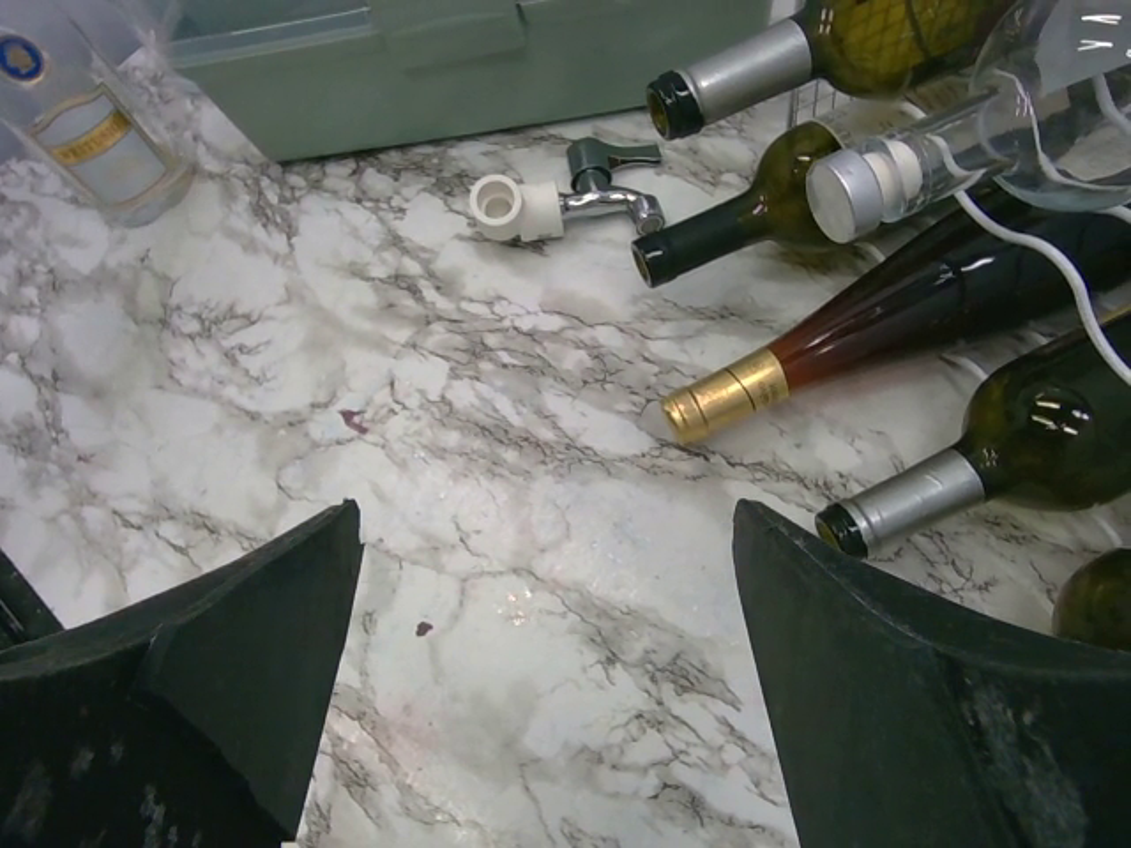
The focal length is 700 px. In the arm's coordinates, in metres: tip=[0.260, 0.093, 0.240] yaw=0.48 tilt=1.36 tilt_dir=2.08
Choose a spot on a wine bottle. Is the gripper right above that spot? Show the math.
Wine bottle: at (1047, 433)
Where the gripper would land: (643, 676)
Error right in the picture ~ 0.187 m
Error up in the picture ~ 0.082 m
Picture right, in the arm's axes = (cos(yaw), sin(yaw)) = (cos(0.48), sin(0.48)) = (0.887, 0.462)
Picture up, in the arm's axes = (-sin(yaw), cos(yaw)) = (-0.462, 0.887)
Move = error right * picture right + error up * picture up = 0.187 * (0.887, 0.462) + 0.082 * (-0.462, 0.887) = (0.128, 0.159) m
Target = tip + move = (0.260, 0.093) + (0.128, 0.159) = (0.388, 0.252) m
Distance to move = sqrt(0.128**2 + 0.159**2) = 0.204 m
Lined up (within 0.02 m)? 0.204 >= 0.02, so no
